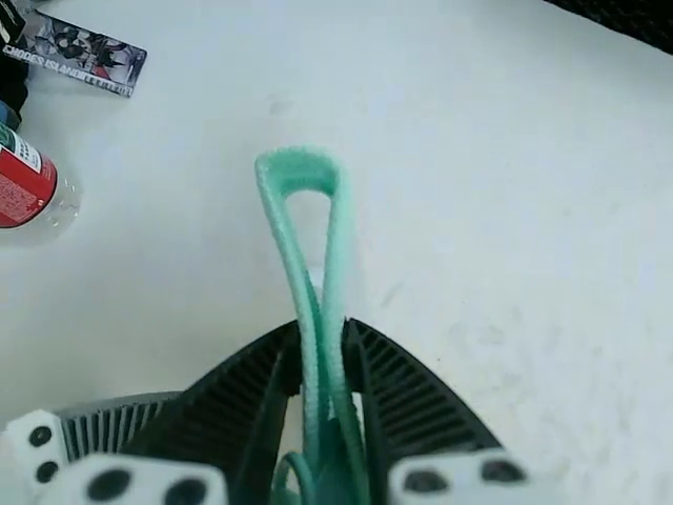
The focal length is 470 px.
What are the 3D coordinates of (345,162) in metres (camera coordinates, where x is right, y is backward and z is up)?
(0.000, -0.369, 0.070)

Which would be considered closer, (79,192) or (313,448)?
(313,448)

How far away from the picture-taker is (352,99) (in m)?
0.387

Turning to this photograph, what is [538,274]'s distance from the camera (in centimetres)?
33.0

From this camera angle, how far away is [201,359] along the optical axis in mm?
331

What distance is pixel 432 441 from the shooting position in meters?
0.086

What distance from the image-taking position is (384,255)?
0.344m

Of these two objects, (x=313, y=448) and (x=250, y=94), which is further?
(x=250, y=94)

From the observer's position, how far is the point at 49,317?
1.145 ft

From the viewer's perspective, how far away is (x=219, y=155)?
1.251 feet

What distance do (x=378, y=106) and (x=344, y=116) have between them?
28 mm

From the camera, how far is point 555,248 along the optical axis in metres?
0.335

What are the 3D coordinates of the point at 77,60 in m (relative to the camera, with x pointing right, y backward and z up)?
(-0.228, -0.404, 0.164)

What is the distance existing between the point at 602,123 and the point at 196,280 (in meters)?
0.327

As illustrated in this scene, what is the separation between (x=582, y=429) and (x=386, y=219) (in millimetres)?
188

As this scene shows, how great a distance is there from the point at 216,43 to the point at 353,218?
0.207 m

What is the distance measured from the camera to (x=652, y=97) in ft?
1.195

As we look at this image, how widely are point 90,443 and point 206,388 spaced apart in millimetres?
72

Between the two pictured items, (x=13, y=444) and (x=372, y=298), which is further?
(x=372, y=298)

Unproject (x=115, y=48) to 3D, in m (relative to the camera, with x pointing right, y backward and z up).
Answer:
(-0.200, -0.412, 0.176)

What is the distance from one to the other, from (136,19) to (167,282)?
0.255 meters
